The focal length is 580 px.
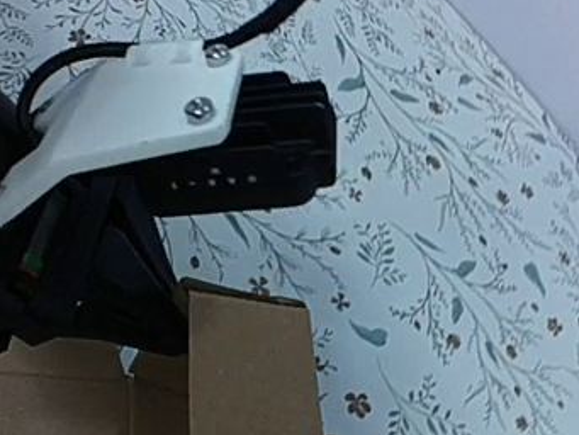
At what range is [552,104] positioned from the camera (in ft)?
2.012

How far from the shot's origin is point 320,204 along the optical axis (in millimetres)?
409

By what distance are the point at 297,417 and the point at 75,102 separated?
0.410 feet

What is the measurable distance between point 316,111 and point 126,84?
0.174 ft

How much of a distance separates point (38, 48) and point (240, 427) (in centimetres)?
33.3

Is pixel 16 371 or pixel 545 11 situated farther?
pixel 545 11

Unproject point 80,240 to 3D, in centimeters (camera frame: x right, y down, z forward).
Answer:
(-6.2, 0.6, 16.5)

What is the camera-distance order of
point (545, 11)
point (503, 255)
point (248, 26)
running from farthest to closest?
point (545, 11) > point (503, 255) > point (248, 26)

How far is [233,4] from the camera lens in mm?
502

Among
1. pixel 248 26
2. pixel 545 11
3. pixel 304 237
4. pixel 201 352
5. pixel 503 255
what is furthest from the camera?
pixel 545 11

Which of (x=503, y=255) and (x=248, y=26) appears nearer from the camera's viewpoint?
(x=248, y=26)

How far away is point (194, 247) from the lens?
1.155 ft

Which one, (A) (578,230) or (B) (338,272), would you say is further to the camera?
(A) (578,230)

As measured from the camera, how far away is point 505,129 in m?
0.558

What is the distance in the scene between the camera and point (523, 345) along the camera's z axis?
406mm

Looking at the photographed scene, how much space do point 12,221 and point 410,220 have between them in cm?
33.0

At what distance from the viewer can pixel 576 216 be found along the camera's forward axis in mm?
528

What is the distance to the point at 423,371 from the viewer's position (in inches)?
14.22

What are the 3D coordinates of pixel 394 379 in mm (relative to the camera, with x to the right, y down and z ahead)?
(65, 102, 350)

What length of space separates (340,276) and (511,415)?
0.513 ft

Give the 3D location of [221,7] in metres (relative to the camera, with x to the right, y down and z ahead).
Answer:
(-0.063, -0.187, 0.494)

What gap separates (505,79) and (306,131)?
0.551 m

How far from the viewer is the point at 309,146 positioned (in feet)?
0.463
